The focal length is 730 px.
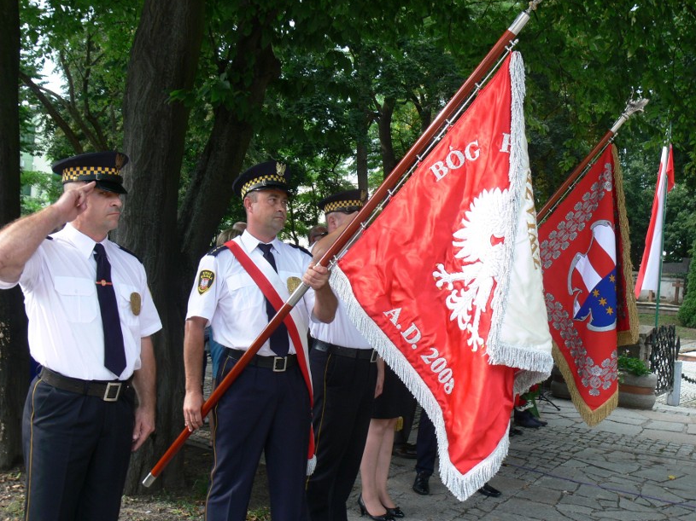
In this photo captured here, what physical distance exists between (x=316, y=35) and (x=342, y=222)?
2.32 meters

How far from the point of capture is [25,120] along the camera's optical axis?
48.0 feet

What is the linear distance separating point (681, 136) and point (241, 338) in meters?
7.50

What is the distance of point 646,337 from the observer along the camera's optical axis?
38.0 feet

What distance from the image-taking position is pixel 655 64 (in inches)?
306

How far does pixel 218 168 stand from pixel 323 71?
7.87m

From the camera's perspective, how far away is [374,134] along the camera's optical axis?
22.5m

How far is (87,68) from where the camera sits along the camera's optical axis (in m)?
14.6

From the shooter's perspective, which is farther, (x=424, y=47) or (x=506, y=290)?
(x=424, y=47)

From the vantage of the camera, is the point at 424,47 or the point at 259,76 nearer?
the point at 259,76

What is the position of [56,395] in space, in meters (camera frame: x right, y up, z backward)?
(-1.31, -0.61, -3.30)

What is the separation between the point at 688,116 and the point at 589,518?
16.3 ft

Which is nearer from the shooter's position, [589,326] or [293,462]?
[293,462]

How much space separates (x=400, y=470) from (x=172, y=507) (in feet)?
7.11

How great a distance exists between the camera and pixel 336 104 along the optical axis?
14.3 meters

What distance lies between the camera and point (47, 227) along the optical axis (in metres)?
3.04

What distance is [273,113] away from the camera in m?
6.49

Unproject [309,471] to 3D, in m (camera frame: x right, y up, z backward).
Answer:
(-0.22, -1.19, -4.14)

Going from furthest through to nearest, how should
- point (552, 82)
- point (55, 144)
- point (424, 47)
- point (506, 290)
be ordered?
point (55, 144) > point (424, 47) > point (552, 82) > point (506, 290)

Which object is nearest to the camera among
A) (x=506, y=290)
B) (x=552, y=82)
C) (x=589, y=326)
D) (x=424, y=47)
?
(x=506, y=290)

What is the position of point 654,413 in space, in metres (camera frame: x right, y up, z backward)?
(4.36, -2.18, -10.40)

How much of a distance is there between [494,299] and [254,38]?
3.78m

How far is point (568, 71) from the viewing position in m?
8.28
